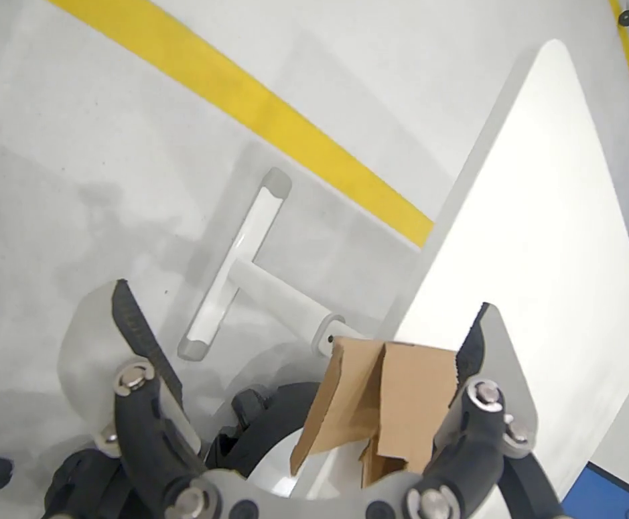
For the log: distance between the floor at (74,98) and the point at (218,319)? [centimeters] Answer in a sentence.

The segment joining the floor at (74,98) and the point at (218,319) has a length of 51 cm.

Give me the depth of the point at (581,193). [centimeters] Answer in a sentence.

Measured from the camera, the point at (581,193) is 30 cm away.

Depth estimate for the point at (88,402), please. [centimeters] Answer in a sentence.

The point at (88,402) sits 8 cm from the camera.

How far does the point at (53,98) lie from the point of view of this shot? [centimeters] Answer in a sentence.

The point at (53,98) has a depth from the camera of 56 cm.

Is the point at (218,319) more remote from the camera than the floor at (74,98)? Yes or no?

yes

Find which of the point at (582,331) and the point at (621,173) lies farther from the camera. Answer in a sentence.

Comparing how far the point at (582,331) and the point at (621,173) are from the camera, the farther is the point at (621,173).

